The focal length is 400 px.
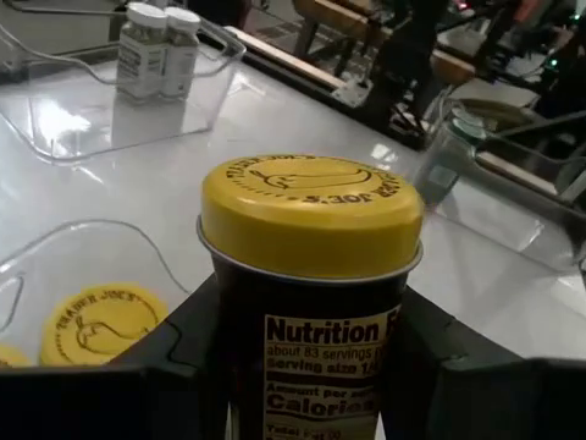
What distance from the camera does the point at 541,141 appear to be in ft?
2.150

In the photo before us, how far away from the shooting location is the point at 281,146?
56.7 centimetres

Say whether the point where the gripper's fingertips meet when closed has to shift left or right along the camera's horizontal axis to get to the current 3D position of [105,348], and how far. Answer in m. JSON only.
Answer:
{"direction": "left", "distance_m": 0.069}

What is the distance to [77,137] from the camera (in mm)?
408

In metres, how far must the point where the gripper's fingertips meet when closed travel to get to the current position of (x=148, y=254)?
0.252

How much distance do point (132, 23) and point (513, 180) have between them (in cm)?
62.4

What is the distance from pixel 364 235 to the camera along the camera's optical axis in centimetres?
6.5

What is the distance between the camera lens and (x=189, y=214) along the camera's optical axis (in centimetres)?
38.7

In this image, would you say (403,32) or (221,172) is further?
(403,32)

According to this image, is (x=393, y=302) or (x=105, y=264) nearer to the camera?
(x=393, y=302)

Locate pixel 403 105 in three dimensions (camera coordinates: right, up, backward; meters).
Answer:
(0.188, 0.196, -0.700)

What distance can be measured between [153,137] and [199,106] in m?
0.124

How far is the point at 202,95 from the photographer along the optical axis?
0.584 m

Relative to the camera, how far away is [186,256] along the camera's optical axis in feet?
1.133

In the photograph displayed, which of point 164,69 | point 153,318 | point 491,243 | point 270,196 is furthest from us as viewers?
point 491,243

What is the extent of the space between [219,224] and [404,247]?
0.108 ft

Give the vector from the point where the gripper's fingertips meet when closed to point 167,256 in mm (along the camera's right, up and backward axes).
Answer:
(-110, -11, -227)

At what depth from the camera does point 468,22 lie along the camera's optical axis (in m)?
0.642

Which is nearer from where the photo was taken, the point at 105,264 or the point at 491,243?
the point at 105,264

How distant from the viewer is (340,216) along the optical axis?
0.212ft

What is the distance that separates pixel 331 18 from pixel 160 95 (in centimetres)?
142.6

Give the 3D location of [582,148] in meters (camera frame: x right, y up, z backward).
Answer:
(0.448, 0.111, -0.651)

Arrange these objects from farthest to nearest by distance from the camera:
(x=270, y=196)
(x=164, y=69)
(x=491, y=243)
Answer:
(x=491, y=243) > (x=164, y=69) > (x=270, y=196)

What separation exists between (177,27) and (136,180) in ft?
0.699

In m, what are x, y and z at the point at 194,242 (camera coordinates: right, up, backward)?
(-0.092, -0.021, -0.361)

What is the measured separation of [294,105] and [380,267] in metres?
0.662

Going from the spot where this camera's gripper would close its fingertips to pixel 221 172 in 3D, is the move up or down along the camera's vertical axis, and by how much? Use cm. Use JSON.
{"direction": "up", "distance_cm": 3.0}
